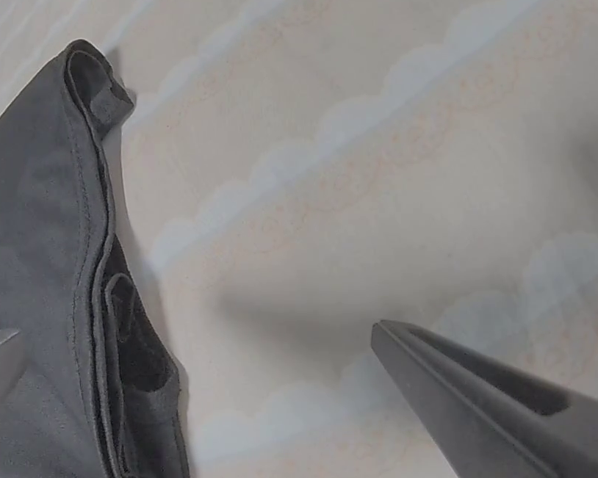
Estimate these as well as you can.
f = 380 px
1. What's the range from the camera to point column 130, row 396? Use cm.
13.1 cm
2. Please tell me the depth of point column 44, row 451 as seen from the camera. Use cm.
14.4 cm
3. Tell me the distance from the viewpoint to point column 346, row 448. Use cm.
11.5 cm
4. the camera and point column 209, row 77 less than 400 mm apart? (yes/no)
yes
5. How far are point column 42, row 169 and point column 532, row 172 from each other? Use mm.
214 mm
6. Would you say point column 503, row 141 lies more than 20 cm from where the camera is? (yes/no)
no
